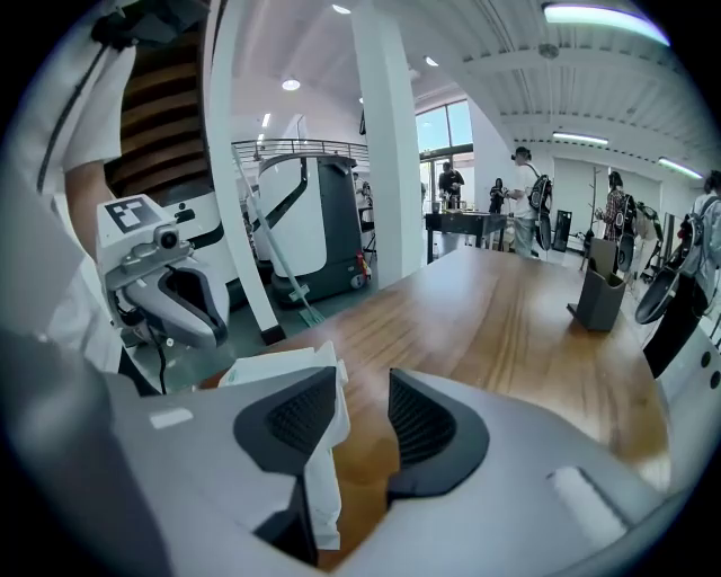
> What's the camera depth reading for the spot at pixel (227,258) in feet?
Approximately 3.6 feet
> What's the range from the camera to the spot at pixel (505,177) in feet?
Approximately 11.0 feet
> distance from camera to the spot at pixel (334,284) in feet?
Approximately 4.2 feet
